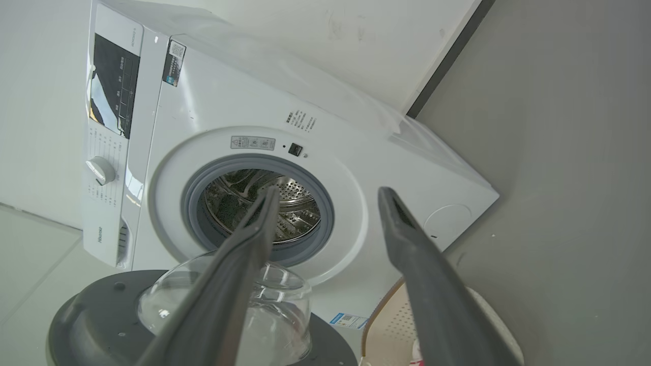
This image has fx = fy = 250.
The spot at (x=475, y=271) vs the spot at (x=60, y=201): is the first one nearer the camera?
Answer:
Yes
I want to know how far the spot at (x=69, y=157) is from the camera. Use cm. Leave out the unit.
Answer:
108.1
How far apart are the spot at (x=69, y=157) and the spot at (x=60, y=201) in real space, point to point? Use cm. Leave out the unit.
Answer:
29.7
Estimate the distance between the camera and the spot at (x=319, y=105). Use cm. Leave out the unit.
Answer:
43.9
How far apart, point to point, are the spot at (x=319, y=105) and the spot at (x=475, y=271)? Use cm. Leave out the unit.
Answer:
51.7
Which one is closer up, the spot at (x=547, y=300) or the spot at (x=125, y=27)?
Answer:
spot at (x=125, y=27)
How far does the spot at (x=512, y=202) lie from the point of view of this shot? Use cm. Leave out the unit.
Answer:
55.5
